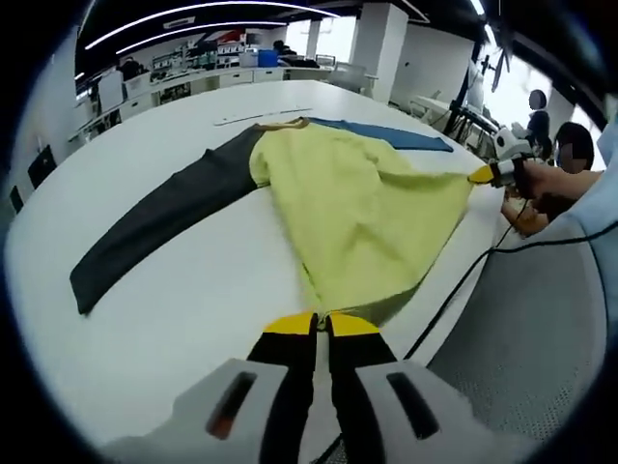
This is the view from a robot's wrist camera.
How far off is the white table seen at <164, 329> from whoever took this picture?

12 cm

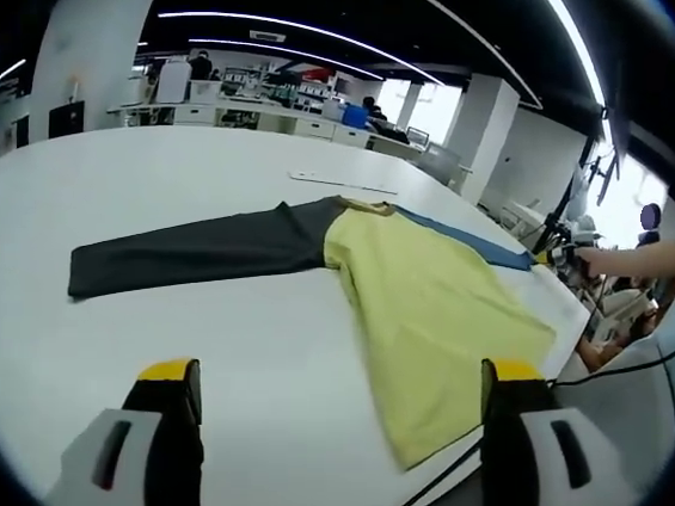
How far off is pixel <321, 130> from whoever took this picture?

228 cm

